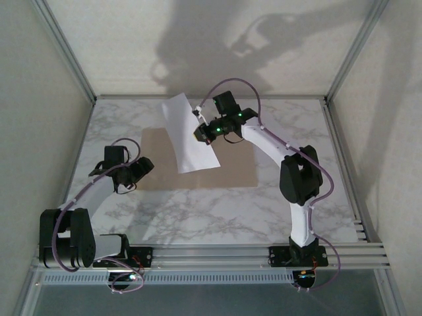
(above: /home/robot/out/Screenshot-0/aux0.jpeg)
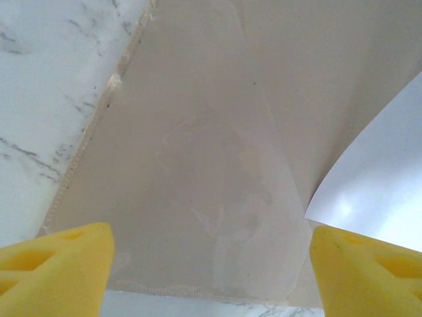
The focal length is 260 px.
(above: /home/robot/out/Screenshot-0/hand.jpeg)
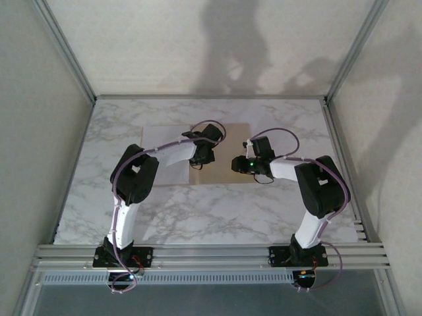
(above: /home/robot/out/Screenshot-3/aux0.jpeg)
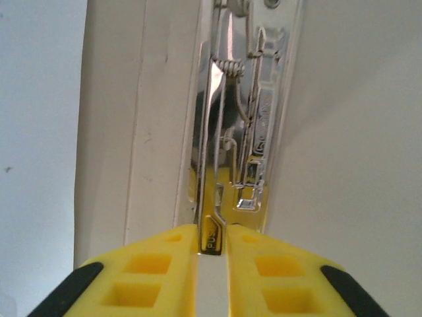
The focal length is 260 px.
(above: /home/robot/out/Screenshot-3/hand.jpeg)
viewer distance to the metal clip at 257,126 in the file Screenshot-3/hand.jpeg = 93mm.
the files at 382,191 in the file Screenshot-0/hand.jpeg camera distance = 258mm.
